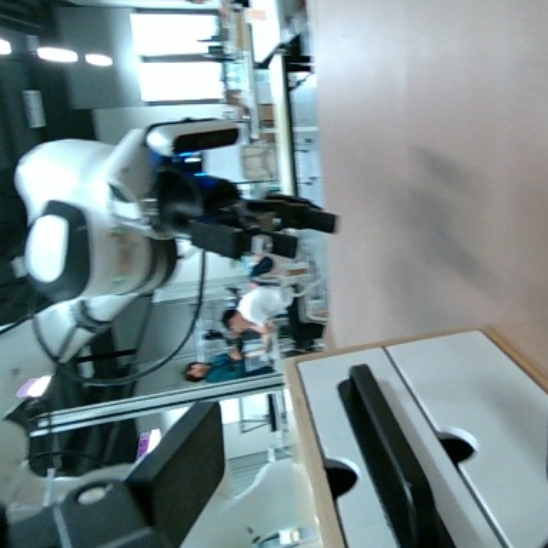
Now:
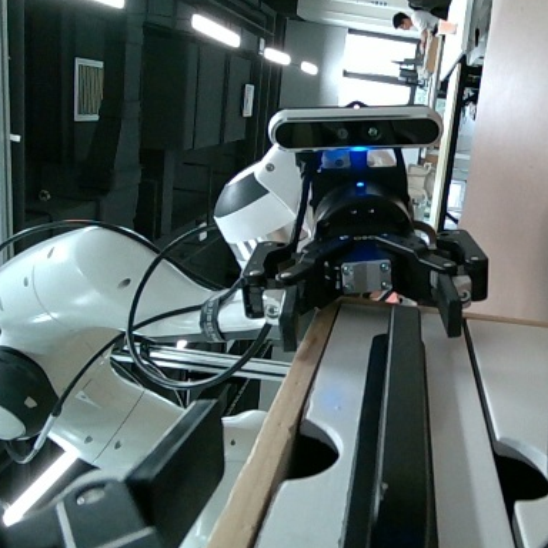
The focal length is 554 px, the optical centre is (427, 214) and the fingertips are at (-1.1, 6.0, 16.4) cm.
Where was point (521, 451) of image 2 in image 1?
[453, 433]
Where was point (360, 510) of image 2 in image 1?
[394, 503]
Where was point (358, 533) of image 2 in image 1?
[401, 517]
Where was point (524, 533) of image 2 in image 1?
[472, 483]
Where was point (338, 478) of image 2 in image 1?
[366, 488]
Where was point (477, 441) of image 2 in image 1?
[427, 435]
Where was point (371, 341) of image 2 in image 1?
[337, 389]
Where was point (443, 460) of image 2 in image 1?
[419, 456]
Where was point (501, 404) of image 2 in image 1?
[433, 405]
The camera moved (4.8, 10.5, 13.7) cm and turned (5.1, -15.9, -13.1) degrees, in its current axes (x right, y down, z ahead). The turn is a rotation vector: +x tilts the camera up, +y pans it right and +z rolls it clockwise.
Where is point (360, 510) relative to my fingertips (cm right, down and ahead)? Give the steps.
Match in image 1: (394, 503)
Lens distortion: small
Corrected for the turn = (394, 503) rotated by (-5.1, 15.9, 13.1) degrees = (475, 572)
Parallax in x = 475 - 360 = 115 px
Pixels from centre = 475 - 427 = 48 px
Depth = (focal length * move right - pixels from centre * move ahead) / parallax = (554 * 4.8 - 48 * 13.7) / 115 = (2659.2 - 657.6) / 115 = 2001.6 / 115 = 17.4 cm
Right of the camera = (x - centre x) * depth / focal length = (360 - 427) * 17.4 / 554 = -2.1 cm
Down from the camera = (y - centre y) * depth / focal length = (510 - 214) * 17.4 / 554 = 9.3 cm
Offset = (right, down, depth) - fingertips = (-2.1, 9.3, 17.4) - (-1.1, 6.0, 16.4) = (-1.0, 3.3, 1.0) cm
Between the fingers? no
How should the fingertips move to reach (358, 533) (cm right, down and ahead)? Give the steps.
Match in image 1: (401, 517)
Lens distortion: small
Corrected for the turn = (401, 517) rotated by (-5.1, 15.9, 13.1) degrees = (479, 590)
Parallax in x = 479 - 358 = 121 px
Pixels from centre = 479 - 427 = 52 px
Depth = (focal length * move right - pixels from centre * move ahead) / parallax = (554 * 4.8 - 52 * 13.7) / 121 = (2659.2 - 712.4) / 121 = 1946.8 / 121 = 16.1 cm
Right of the camera = (x - centre x) * depth / focal length = (358 - 427) * 16.1 / 554 = -2.0 cm
Down from the camera = (y - centre y) * depth / focal length = (533 - 214) * 16.1 / 554 = 9.3 cm
Offset = (right, down, depth) - fingertips = (-2.0, 9.3, 16.1) - (-1.1, 6.0, 16.4) = (-0.9, 3.3, -0.3) cm
Between the fingers? no
